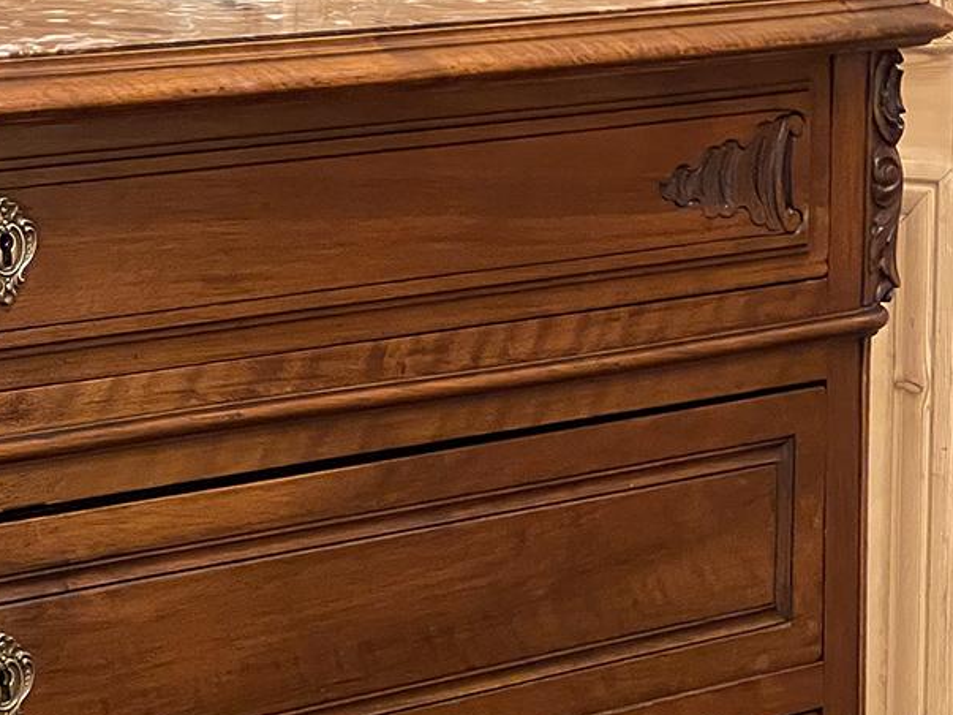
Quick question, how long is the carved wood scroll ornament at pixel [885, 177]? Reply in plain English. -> From one end to the other, the carved wood scroll ornament at pixel [885, 177] is roughly 0.17 meters.
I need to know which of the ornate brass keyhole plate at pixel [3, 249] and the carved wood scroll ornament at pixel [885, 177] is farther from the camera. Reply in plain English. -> Between the ornate brass keyhole plate at pixel [3, 249] and the carved wood scroll ornament at pixel [885, 177], the one lying at greater depth is the carved wood scroll ornament.
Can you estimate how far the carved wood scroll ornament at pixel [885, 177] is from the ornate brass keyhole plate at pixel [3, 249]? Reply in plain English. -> distance from the ornate brass keyhole plate at pixel [3, 249] to the carved wood scroll ornament at pixel [885, 177] is roughly 0.68 meters
